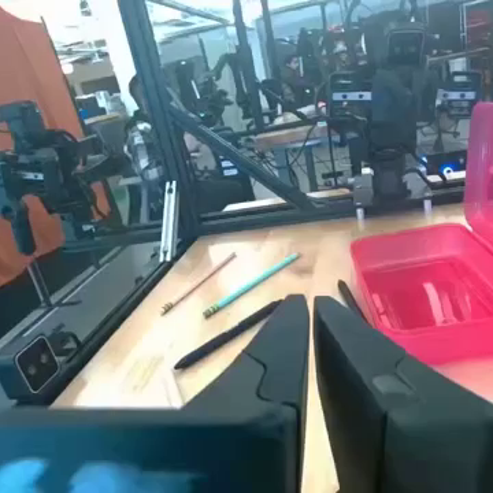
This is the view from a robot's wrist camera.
* **the black pen at (251, 319) L/R:** left
